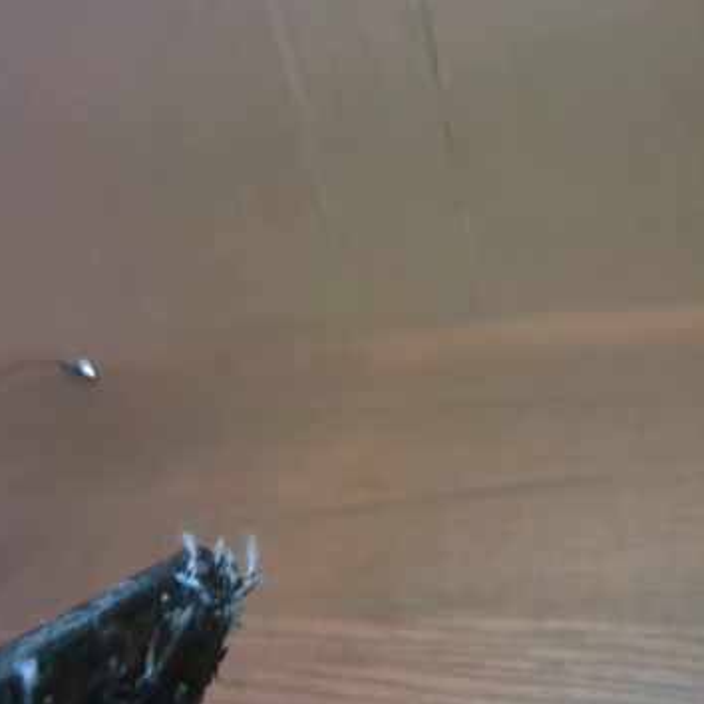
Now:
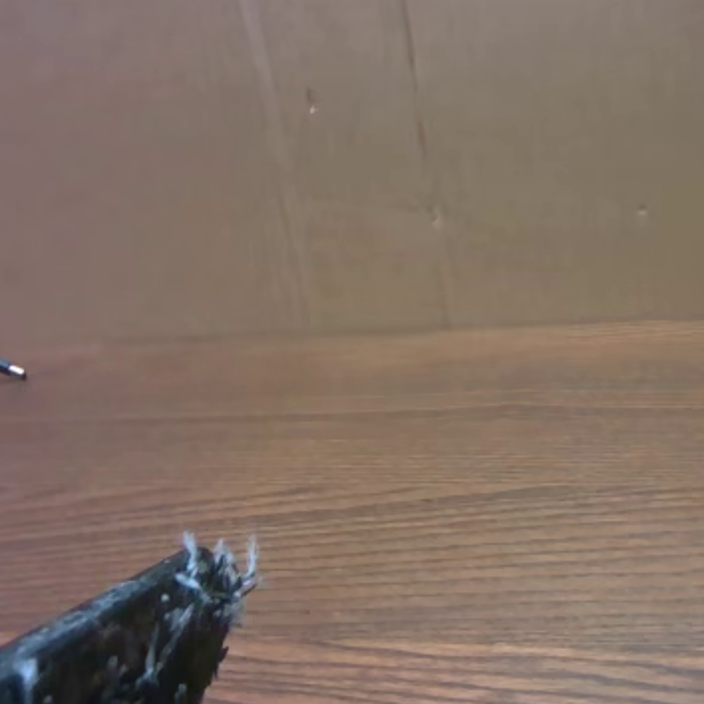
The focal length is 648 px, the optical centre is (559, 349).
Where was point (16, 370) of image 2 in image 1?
[88, 372]
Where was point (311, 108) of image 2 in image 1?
[342, 117]
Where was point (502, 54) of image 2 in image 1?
[522, 59]
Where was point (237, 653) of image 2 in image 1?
[321, 632]
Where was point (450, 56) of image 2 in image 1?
[472, 63]
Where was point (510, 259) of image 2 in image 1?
[536, 252]
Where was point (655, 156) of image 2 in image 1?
[672, 150]
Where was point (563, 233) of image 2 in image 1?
[586, 226]
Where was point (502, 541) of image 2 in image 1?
[544, 527]
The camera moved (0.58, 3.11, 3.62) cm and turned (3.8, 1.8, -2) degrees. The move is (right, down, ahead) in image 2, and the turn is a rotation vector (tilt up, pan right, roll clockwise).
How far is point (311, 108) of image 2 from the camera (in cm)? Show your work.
Same point in image 1: (342, 117)
Lens distortion: small
Corrected for the turn = (342, 117) rotated by (-3.8, -1.8, 2) degrees = (332, 155)
Parallax in y = 155 - 108 = 47 px
Pixels from centre = 155 - 349 = -194 px
Depth = (focal length * move down - pixels from centre * move ahead) / parallax = (648 * 3.11 - (-194) * 3.62) / 47 = (2015.28 - (-702.28)) / 47 = 2717.56 / 47 = 57.8 cm
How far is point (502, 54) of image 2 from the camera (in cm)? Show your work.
Same point in image 1: (522, 59)
Lens distortion: small
Corrected for the turn = (522, 59) rotated by (-3.8, -1.8, 2) degrees = (512, 107)
Parallax in y = 107 - 54 = 53 px
Pixels from centre = 107 - 349 = -242 px
Depth = (focal length * move down - pixels from centre * move ahead) / parallax = (648 * 3.11 - (-242) * 3.62) / 53 = (2015.28 - (-876.04)) / 53 = 2891.32 / 53 = 54.6 cm
